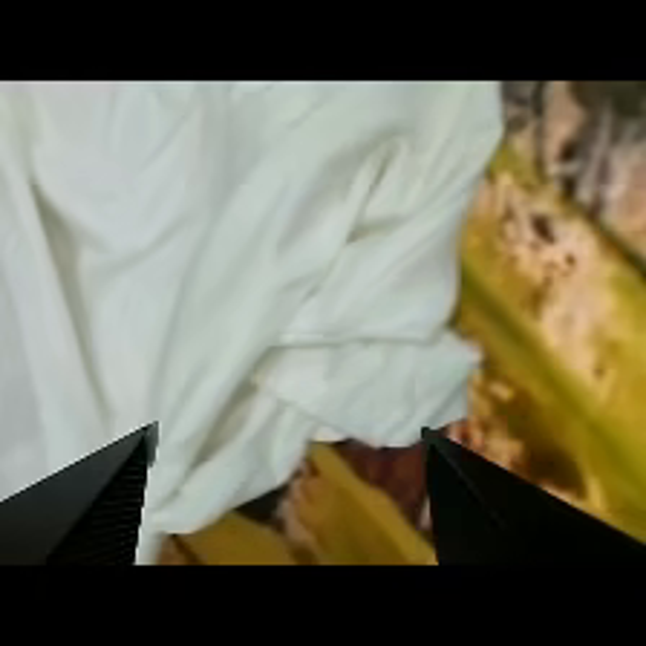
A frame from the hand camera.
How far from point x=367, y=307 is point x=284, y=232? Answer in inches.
2.1 inches.
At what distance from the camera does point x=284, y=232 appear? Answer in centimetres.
29.9 centimetres.
